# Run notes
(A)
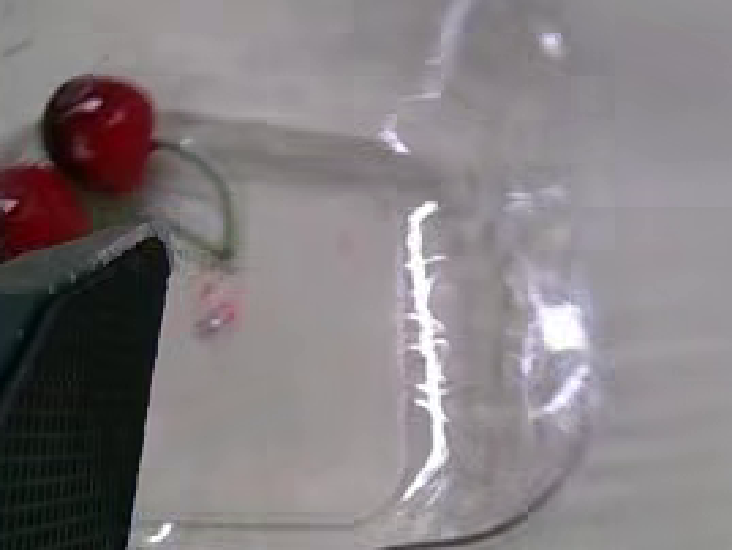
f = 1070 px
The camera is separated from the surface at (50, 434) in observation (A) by 0.074m.
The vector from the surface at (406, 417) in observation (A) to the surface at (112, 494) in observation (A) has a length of 0.211m.
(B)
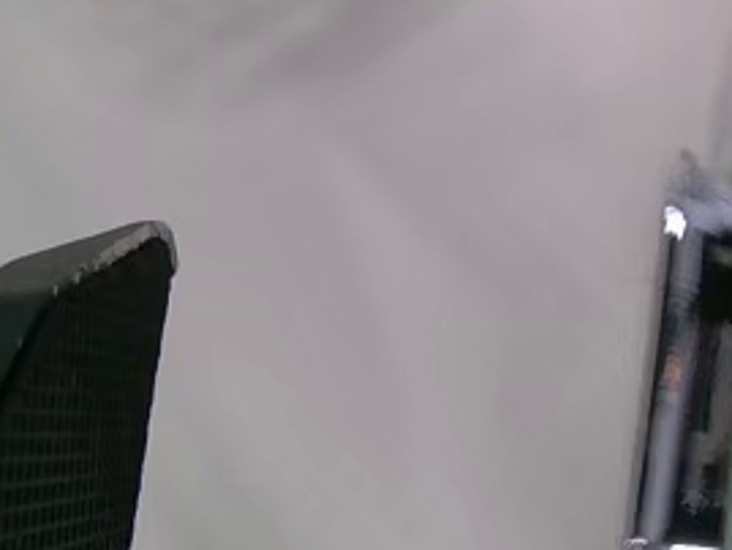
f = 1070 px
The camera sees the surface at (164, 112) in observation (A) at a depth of 0.313m.
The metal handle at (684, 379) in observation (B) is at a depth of 0.125m.
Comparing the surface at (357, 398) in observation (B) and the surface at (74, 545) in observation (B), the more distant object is the surface at (357, 398) in observation (B).
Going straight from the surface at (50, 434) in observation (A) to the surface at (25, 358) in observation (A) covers 0.006m.
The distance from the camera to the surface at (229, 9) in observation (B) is 0.204m.
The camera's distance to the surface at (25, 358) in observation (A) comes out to 0.072m.
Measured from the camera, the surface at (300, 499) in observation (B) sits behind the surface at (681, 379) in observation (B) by 0.092m.
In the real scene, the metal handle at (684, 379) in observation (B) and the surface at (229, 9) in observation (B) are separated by 0.120m, point to point.
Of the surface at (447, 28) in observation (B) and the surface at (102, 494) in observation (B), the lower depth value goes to the surface at (102, 494) in observation (B).
